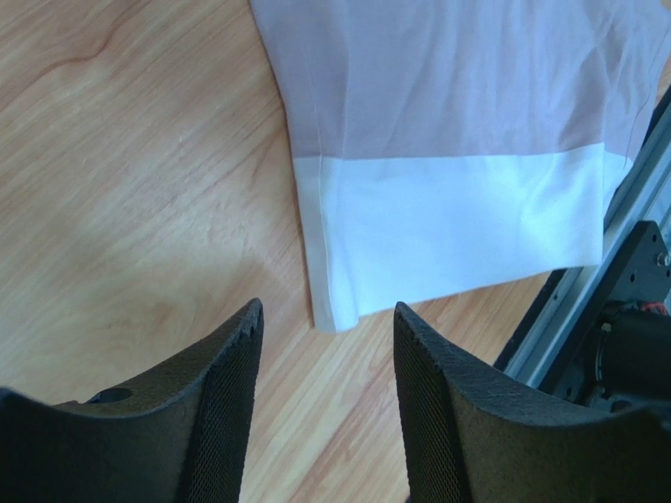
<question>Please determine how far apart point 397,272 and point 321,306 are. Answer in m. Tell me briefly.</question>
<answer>approx 0.046 m</answer>
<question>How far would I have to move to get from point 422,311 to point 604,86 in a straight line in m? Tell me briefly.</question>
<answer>0.193 m or so.</answer>
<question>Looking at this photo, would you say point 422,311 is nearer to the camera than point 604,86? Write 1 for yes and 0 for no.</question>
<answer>1</answer>
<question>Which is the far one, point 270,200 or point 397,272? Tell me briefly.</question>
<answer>My answer is point 397,272.</answer>
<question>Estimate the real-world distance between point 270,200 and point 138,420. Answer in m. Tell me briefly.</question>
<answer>Roughly 0.138 m in a straight line.</answer>
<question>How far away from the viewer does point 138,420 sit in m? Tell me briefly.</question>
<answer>Its depth is about 0.054 m.</answer>
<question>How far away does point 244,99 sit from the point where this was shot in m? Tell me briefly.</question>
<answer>It's 0.176 m away.</answer>
